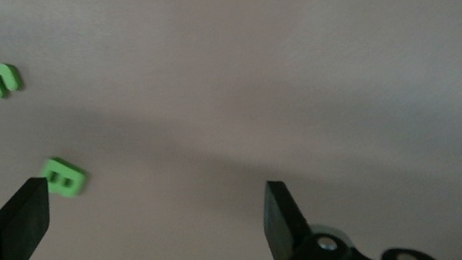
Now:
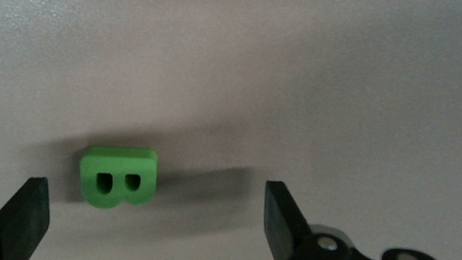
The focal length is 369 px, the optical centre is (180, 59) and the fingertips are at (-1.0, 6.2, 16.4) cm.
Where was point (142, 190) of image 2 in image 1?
[73, 189]
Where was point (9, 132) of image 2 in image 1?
[21, 132]
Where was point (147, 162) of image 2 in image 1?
[77, 174]
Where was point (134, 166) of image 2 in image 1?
[71, 174]
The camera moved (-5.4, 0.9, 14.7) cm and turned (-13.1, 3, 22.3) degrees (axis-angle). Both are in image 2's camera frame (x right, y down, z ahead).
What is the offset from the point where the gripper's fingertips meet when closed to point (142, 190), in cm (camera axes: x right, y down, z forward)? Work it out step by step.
In image 1: (73, 189)
Lens distortion: small
With the camera's turn undone = (73, 189) rotated by (13.1, -3, -22.3) degrees = (99, 135)
Shift in y = 135 − 190 = -55 px
Pixels from centre = 135 − 59 = 76 px
Depth = (focal length × move down − pixels from centre × move ahead) ÷ shift = (369 × 0.9 − 76 × 14.7) ÷ (-55) = (332.1 − 1117.2) ÷ (-55) = -785.1 ÷ (-55) = 14.3 cm
Right of the camera = (x − centre x) × depth ÷ focal length = (142 − 180) × 14.3 ÷ 369 = -1.5 cm
Down from the camera = (y − centre y) × depth ÷ focal length = (190 − 59) × 14.3 ÷ 369 = 5.1 cm
From the fingertips = (right, down, depth) − fingertips = (-1.5, 5.1, 14.3) − (-1.0, 6.2, 16.4) = (-0.5, -1.1, -2.1) cm
Between the fingers? maybe
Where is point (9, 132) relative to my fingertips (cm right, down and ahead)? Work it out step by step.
In image 1: (21, 132)
Lens distortion: small
With the camera's turn undone = (21, 132) rotated by (13.1, -3, -22.3) degrees = (28, 107)
Shift in y = 107 − 132 = -25 px
Pixels from centre = 107 − 59 = 48 px
Depth = (focal length × move down − pixels from centre × move ahead) ÷ shift = (369 × 0.9 − 48 × 14.7) ÷ (-25) = (332.1 − 705.6) ÷ (-25) = -373.5 ÷ (-25) = 14.9 cm
Right of the camera = (x − centre x) × depth ÷ focal length = (9 − 180) × 14.9 ÷ 369 = -6.9 cm
Down from the camera = (y − centre y) × depth ÷ focal length = (132 − 59) × 14.9 ÷ 369 = 2.9 cm
From the fingertips = (right, down, depth) − fingertips = (-6.9, 2.9, 14.9) − (-1.0, 6.2, 16.4) = (-5.9, -3.3, -1.5) cm
Between the fingers? no
